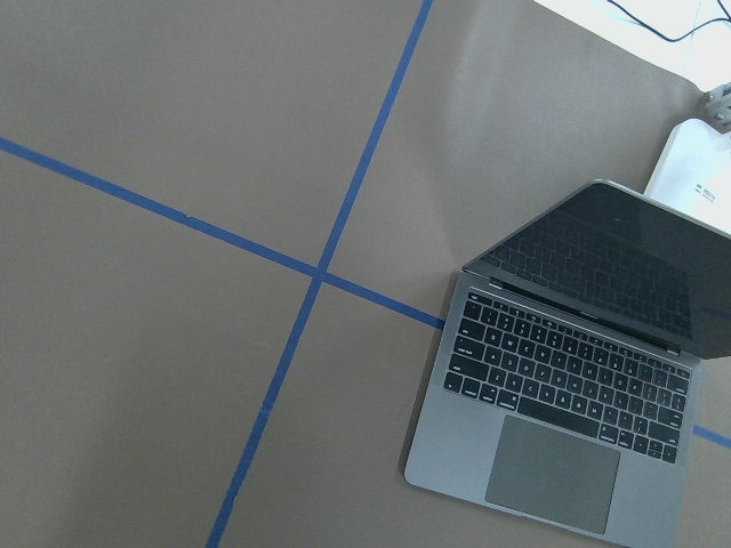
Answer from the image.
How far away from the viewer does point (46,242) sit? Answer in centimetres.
Point (46,242) sits about 46.6cm away.
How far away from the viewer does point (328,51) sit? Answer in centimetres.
Point (328,51) sits about 55.1cm away.
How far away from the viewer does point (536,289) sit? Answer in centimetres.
Point (536,289) sits about 53.9cm away.
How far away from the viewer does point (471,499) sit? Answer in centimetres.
Point (471,499) sits about 51.0cm away.
